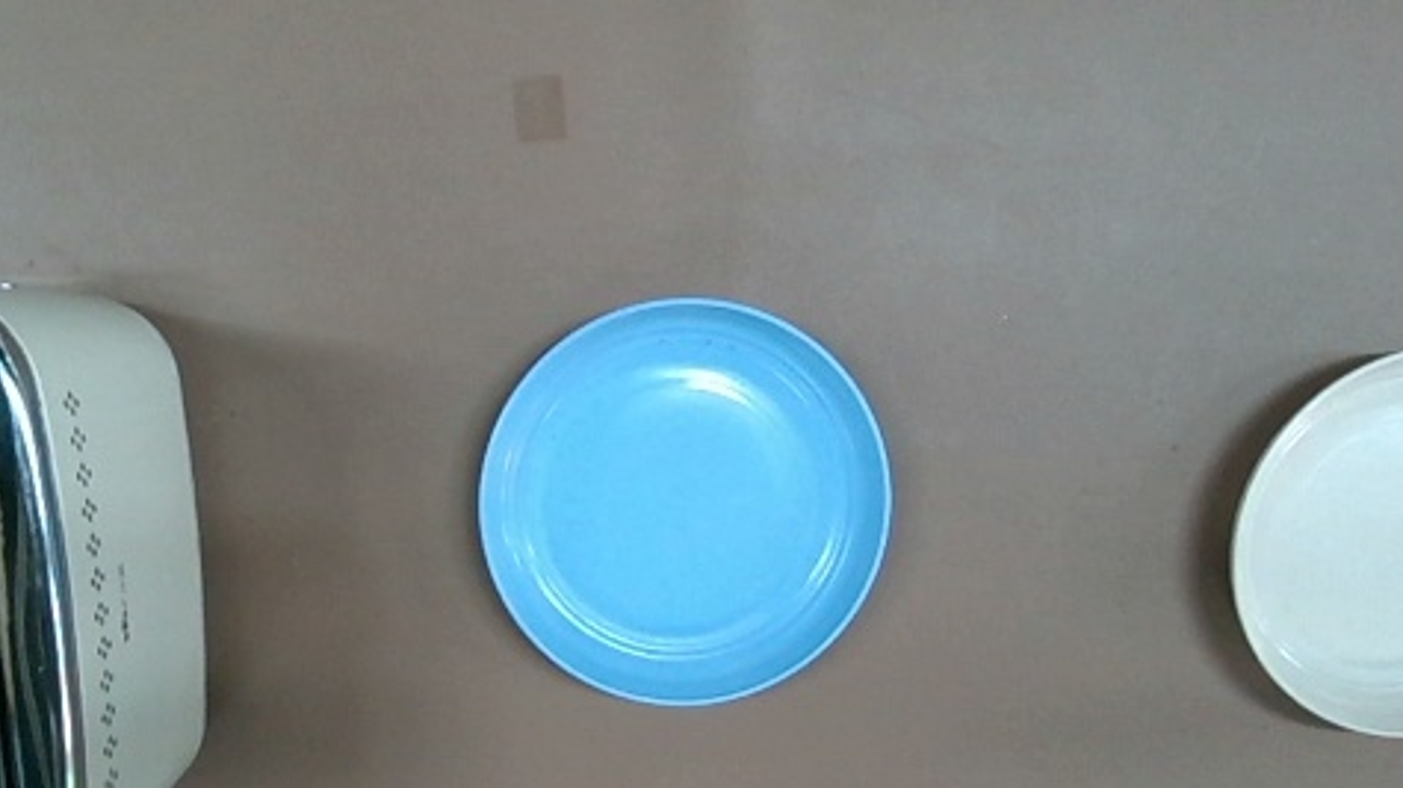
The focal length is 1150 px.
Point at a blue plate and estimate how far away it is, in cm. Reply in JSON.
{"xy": [683, 500], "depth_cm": 56.7}
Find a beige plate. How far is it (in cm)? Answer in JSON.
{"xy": [1380, 541], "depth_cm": 56.4}
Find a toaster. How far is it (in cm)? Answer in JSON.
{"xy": [110, 609], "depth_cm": 43.8}
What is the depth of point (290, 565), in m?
0.576
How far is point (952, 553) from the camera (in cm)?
58.0
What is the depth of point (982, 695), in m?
0.593
